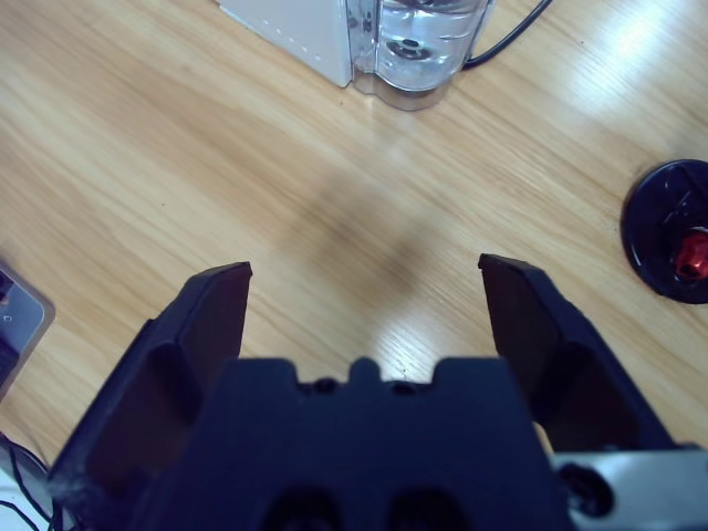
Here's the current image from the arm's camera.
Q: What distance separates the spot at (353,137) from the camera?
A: around 256 mm
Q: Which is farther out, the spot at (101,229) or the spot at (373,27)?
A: the spot at (101,229)
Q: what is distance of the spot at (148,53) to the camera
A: around 261 mm
